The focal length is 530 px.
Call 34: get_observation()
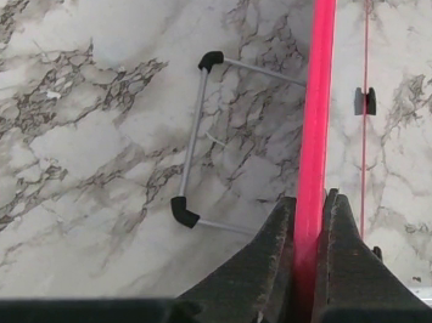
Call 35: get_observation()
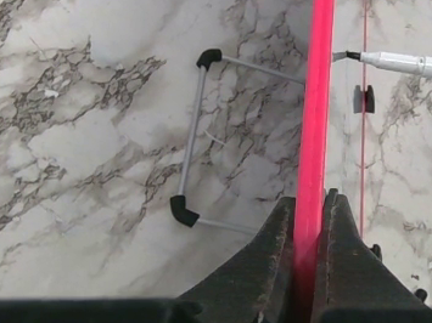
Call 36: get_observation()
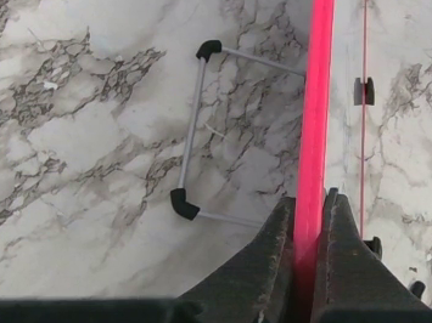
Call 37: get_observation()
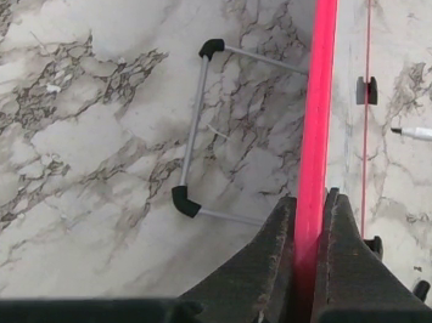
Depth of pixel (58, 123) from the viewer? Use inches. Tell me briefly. Estimated at 14.9 in.
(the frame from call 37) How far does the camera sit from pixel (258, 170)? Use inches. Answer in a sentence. Pixel (258, 170) sits about 16.7 in away.
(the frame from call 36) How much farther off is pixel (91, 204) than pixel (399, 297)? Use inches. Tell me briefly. by 11.3 in
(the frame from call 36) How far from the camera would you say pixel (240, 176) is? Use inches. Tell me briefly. About 16.4 in.
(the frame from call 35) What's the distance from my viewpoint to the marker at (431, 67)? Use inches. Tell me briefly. Around 8.8 in.
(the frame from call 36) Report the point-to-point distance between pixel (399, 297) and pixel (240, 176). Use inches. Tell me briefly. About 13.3 in, straight-line.
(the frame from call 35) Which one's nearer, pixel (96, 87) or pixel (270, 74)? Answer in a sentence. It looks like pixel (96, 87) is nearer.
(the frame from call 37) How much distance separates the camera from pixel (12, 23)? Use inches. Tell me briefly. 15.5 in from the camera.
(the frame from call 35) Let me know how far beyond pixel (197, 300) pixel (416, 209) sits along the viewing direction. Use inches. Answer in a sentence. I'd say 16.0 in.
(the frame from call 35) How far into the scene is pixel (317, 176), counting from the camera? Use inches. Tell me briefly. 4.8 in, roughly.
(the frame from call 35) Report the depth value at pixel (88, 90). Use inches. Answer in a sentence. It's about 15.8 in away.
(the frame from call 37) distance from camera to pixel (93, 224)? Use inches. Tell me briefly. Around 14.3 in.
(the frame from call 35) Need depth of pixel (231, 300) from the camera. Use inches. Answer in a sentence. It's roughly 3.2 in from the lens.
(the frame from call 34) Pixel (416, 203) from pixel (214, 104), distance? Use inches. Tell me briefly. Around 8.6 in.
